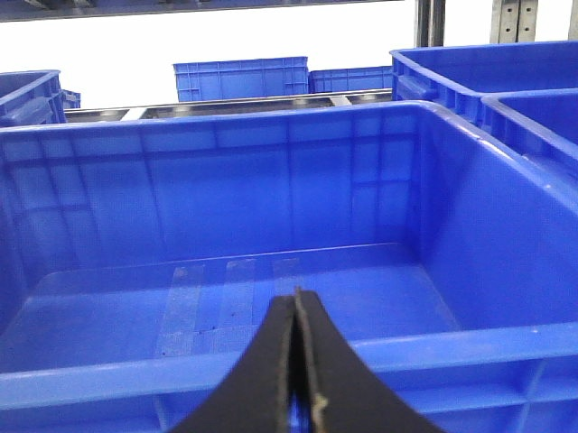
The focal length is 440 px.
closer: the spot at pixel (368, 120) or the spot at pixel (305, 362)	The spot at pixel (305, 362)
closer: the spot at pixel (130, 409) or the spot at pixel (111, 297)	The spot at pixel (130, 409)
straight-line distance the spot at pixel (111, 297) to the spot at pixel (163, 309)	5.9 centimetres
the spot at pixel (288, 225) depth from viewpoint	46.0 centimetres
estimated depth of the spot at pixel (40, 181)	41.9 centimetres
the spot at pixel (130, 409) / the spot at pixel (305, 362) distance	9.6 centimetres
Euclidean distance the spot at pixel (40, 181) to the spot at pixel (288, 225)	24.0 centimetres
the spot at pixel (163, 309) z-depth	40.5 centimetres
